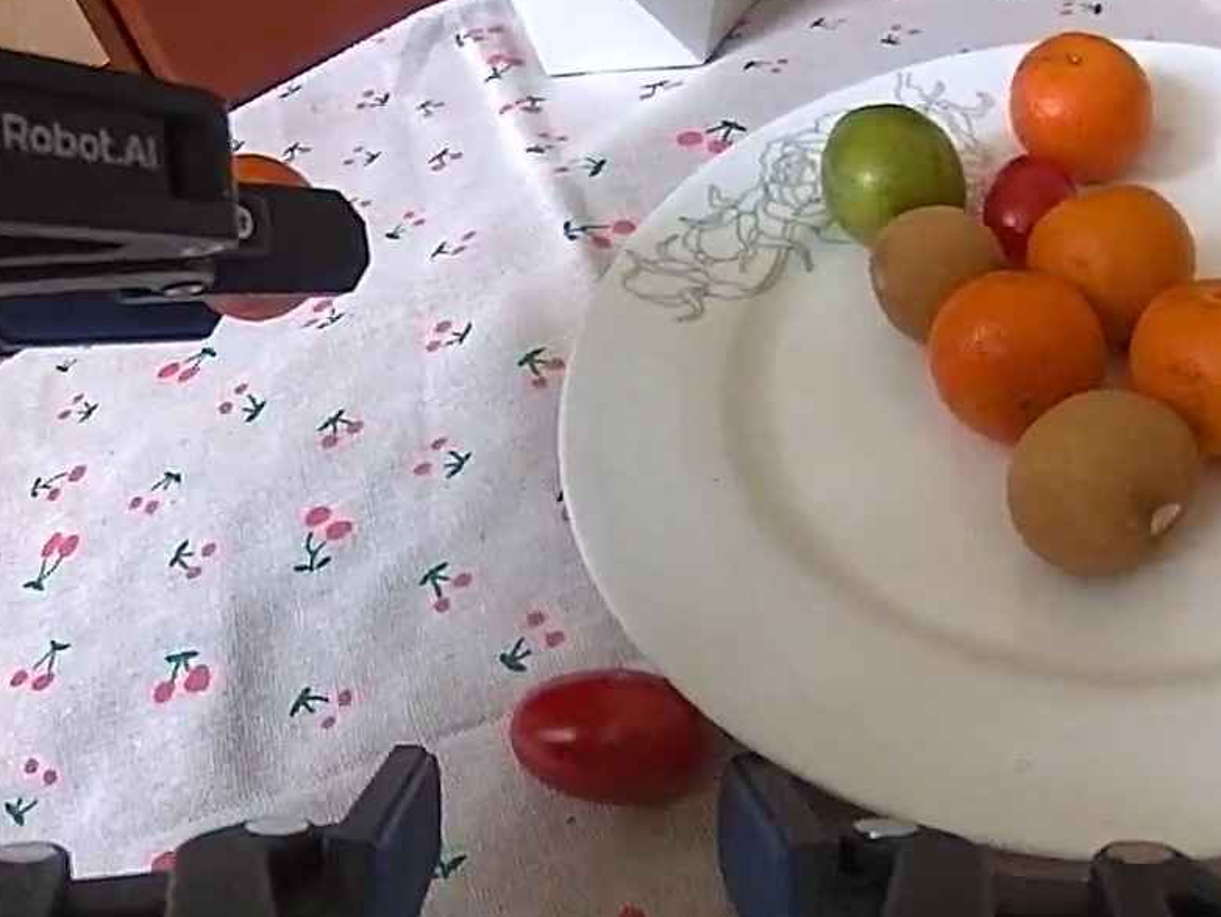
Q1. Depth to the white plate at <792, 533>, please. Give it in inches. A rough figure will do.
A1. approximately 8 in

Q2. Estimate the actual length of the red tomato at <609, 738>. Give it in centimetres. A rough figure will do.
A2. approximately 3 cm

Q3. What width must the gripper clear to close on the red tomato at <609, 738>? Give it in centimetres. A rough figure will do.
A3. approximately 2 cm

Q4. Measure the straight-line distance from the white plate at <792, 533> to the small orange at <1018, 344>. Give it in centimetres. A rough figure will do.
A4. approximately 5 cm

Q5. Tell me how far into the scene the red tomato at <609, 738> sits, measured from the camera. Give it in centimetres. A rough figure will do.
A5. approximately 16 cm

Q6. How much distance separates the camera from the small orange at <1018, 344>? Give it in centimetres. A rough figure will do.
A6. approximately 18 cm

